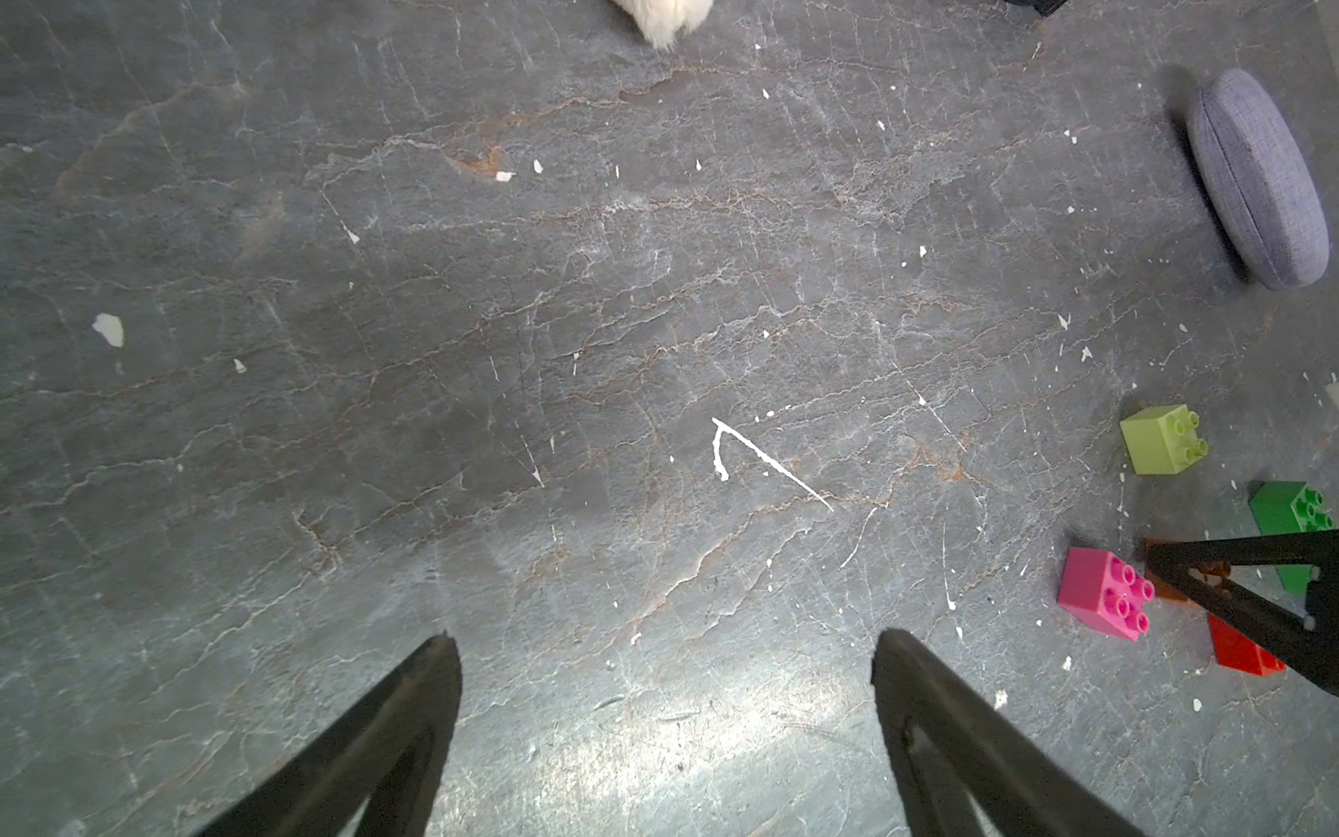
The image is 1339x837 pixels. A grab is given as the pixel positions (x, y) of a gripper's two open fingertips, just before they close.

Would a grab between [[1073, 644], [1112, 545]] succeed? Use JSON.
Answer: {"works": true}

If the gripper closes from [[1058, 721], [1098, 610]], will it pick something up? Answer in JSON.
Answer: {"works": false, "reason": "finger_hits_object"}

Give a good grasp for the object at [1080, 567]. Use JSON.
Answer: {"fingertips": [[1047, 534], [1137, 649]]}

